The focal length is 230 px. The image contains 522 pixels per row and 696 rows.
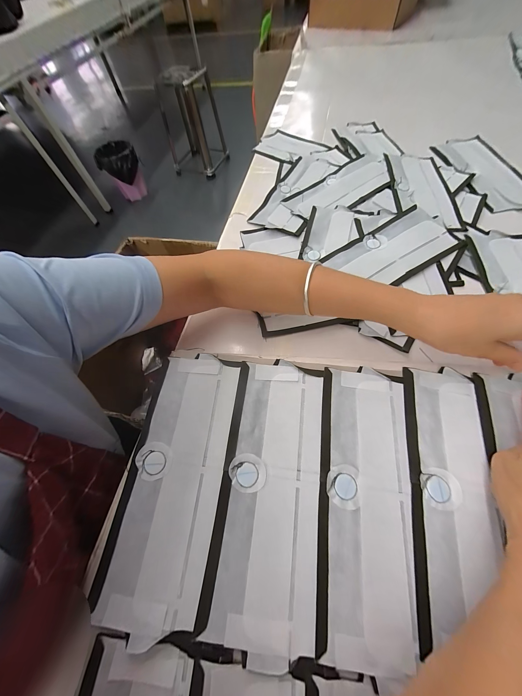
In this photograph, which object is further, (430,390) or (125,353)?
(125,353)

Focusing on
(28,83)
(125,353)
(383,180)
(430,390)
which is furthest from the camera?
(28,83)

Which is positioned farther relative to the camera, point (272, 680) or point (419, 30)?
point (419, 30)

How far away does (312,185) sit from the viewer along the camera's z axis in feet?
1.508

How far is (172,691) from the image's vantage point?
0.556 feet

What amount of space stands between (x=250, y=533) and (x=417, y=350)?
0.288m

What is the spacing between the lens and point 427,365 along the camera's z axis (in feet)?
0.898

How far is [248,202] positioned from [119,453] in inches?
18.70

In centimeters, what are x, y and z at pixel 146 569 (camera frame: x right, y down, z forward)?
(-9.8, 19.1, 19.9)

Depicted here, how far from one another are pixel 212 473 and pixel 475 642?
8.10 inches

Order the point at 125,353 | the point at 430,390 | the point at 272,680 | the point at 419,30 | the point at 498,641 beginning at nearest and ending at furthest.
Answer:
the point at 498,641, the point at 272,680, the point at 430,390, the point at 125,353, the point at 419,30

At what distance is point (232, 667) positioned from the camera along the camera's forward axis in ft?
0.566

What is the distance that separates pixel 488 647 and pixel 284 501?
0.142 metres

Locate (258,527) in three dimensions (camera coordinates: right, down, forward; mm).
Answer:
(-2, 165, 212)

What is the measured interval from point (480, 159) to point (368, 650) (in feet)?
2.494

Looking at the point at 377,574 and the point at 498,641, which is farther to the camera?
the point at 377,574

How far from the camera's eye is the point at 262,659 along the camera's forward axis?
173 millimetres

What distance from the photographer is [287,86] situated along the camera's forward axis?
2.273 ft

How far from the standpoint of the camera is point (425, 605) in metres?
0.181

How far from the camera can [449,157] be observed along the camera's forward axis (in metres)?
0.480

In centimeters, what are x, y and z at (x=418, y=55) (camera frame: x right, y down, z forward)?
(50.8, -94.3, 74.3)

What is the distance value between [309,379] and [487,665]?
0.689 ft

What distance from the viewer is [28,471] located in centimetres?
18.6
